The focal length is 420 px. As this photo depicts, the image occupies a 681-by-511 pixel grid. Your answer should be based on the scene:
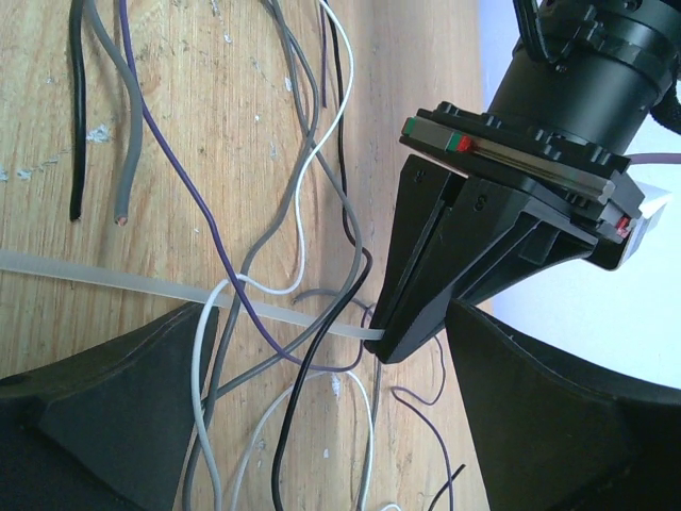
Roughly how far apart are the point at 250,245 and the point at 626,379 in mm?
139

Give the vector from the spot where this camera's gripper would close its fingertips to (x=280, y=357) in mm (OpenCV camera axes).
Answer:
(-23, 27, 42)

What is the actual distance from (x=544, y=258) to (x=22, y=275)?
0.188 metres

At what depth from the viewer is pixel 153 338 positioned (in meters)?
0.102

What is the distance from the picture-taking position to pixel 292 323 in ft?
0.656

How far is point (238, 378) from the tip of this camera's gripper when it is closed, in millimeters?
51

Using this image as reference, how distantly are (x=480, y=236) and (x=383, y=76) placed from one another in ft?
0.691

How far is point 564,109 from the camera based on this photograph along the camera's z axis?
0.151 m

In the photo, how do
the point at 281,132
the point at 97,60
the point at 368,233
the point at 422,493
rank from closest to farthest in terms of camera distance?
the point at 97,60 < the point at 281,132 < the point at 368,233 < the point at 422,493

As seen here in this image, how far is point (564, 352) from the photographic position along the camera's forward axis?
97mm

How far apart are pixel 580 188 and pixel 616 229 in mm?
63

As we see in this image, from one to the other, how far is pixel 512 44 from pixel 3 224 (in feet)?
2.399

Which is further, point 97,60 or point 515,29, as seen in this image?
point 515,29

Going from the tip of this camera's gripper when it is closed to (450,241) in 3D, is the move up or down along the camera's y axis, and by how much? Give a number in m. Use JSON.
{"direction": "up", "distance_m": 0.024}

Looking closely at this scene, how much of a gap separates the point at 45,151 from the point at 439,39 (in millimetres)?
437

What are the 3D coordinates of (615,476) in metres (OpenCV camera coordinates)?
(0.042, 0.034, 0.064)

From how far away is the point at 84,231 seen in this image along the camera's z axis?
0.388 ft

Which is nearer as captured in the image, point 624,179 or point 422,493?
point 624,179

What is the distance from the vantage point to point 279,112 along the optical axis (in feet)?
0.655

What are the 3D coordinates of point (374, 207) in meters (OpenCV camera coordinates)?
(0.021, -0.035, 0.283)

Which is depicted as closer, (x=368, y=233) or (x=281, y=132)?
(x=281, y=132)

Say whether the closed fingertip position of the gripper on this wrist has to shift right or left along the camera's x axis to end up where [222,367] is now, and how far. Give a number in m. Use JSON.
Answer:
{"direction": "left", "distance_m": 0.041}

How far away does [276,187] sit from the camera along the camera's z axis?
0.194 m

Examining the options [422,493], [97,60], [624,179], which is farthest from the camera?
[422,493]

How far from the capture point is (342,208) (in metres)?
0.248

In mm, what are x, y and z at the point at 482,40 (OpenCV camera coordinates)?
(221, -345, 658)

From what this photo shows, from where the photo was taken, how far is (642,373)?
0.575 m
